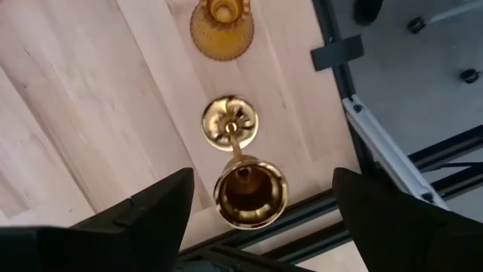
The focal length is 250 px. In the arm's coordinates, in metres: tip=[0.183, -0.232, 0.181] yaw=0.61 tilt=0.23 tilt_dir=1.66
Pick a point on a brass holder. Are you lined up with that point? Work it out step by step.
Brass holder: at (250, 195)
Spot straight below the gripper: (263, 177)
Gap right in the picture ~ -0.005 m
Gap up in the picture ~ -0.010 m
Picture right, in the arm's axes = (cos(yaw), sin(yaw)) = (cos(0.61), sin(0.61)) = (0.820, 0.573)
Picture up, in the arm's axes = (-sin(yaw), cos(yaw)) = (-0.573, 0.820)
Move = gap right * picture right + gap up * picture up = -0.005 * (0.820, 0.573) + (-0.010) * (-0.573, 0.820) = (0.002, -0.011) m
New position = tip + move = (0.183, -0.232) + (0.002, -0.011) = (0.185, -0.243) m
Length of the move = sqrt(0.002**2 + (-0.011)**2) = 0.011 m
Lined up (within 0.02 m)? 0.011 < 0.02, so yes
